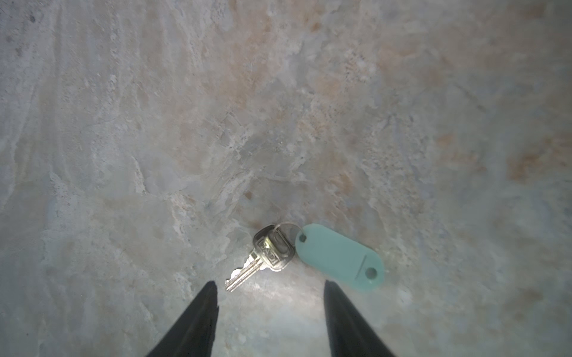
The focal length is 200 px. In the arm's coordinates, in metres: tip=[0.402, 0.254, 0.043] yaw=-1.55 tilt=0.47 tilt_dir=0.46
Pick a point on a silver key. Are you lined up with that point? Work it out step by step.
Silver key: pixel (259, 258)
Going straight down, the gripper lands at: (284, 264)
Offset right in the image ≈ -0.016 m
Offset up in the image ≈ 0.002 m
Image right, in the arm's axes = (cos(yaw), sin(yaw)) = (cos(-1.55), sin(-1.55)) = (0.021, -1.000)
Image up, in the arm's axes = (-sin(yaw), cos(yaw)) = (1.000, 0.021)
Move = offset right · image right + offset up · image up = -0.016 · (0.021, -1.000) + 0.002 · (1.000, 0.021) = (0.002, 0.016) m
Goal = tip + move = (0.402, 0.254) + (0.002, 0.016) = (0.404, 0.270) m
Length of the move = √(0.002² + 0.016²) = 0.016 m
Lined up (within 0.02 m)? 0.016 < 0.02, so yes
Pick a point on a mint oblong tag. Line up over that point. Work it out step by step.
Mint oblong tag: pixel (340, 258)
Going straight down, the gripper lands at: (284, 264)
Offset right in the image ≈ 0.032 m
Offset up in the image ≈ 0.007 m
Image right, in the arm's axes = (cos(yaw), sin(yaw)) = (cos(-1.55), sin(-1.55)) = (0.021, -1.000)
Image up, in the arm's axes = (-sin(yaw), cos(yaw)) = (1.000, 0.021)
Move = offset right · image right + offset up · image up = 0.032 · (0.021, -1.000) + 0.007 · (1.000, 0.021) = (0.008, -0.032) m
Goal = tip + move = (0.402, 0.254) + (0.008, -0.032) = (0.410, 0.222) m
Length of the move = √(0.008² + (-0.032)²) = 0.033 m
Already lined up (within 0.02 m)? 0.033 ≥ 0.02, so no
